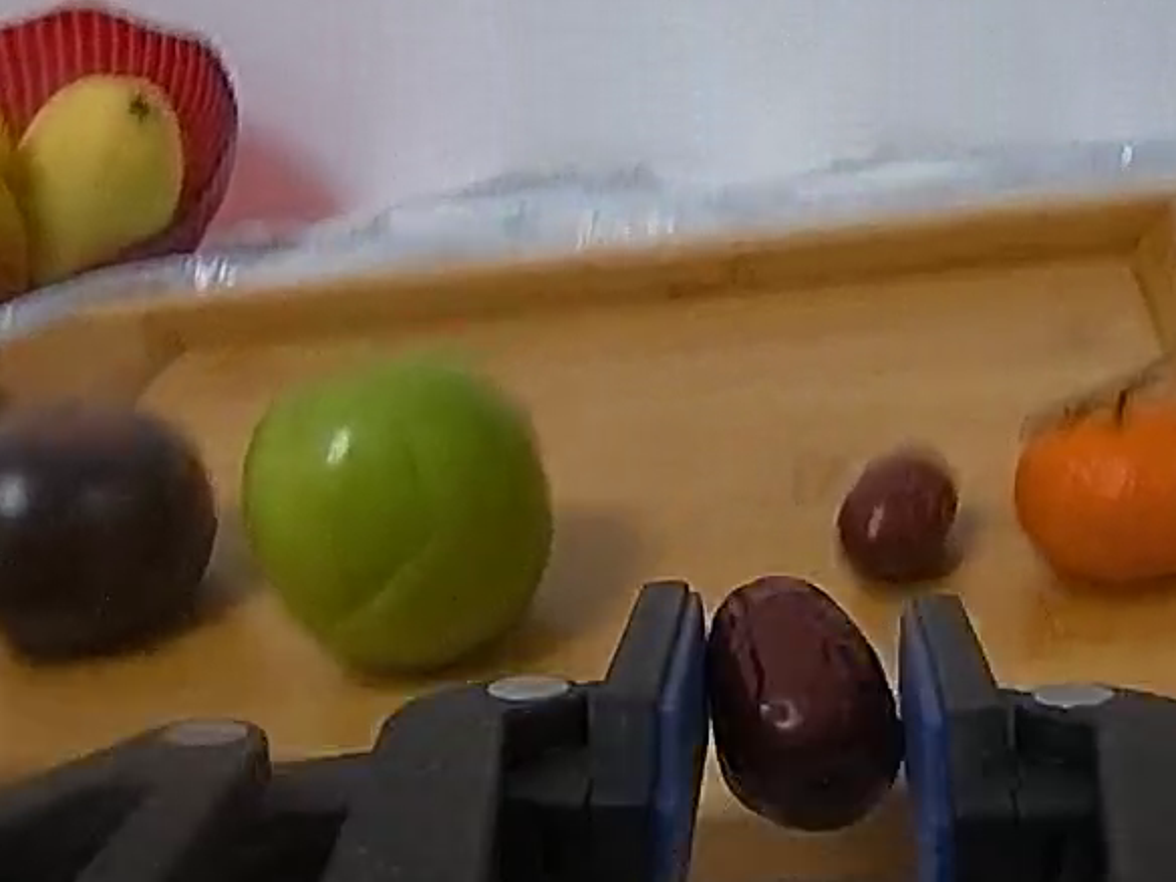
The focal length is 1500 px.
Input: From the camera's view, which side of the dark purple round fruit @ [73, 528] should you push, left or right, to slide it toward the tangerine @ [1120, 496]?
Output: left
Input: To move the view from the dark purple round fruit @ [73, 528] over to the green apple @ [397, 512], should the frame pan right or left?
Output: right
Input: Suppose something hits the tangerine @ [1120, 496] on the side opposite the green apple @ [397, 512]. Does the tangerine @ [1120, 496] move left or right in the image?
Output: left
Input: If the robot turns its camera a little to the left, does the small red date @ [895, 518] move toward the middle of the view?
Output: no
